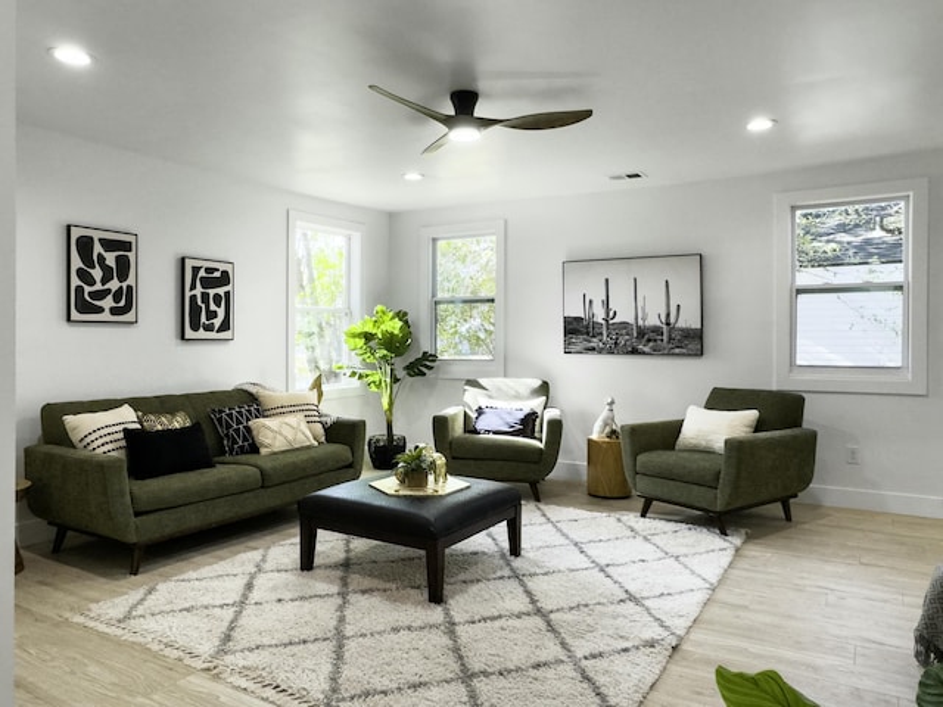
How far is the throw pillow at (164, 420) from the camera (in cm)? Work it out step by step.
Endpoints: (138, 420), (191, 420)
Real span ≈ 32.3 cm
Span in pixels = 191 - 138 = 53 px
Focal length ≈ 680 px
Depth = focal length × real span / span in pixels = 680 × 32.3 / 53 = 414.4 cm
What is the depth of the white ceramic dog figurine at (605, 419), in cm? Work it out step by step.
Endpoints: (609, 397), (609, 438)
Real span ≈ 31.6 cm
Span in pixels = 438 - 397 = 41 px
Depth = focal length × real span / span in pixels = 680 × 31.6 / 41 = 524.1 cm
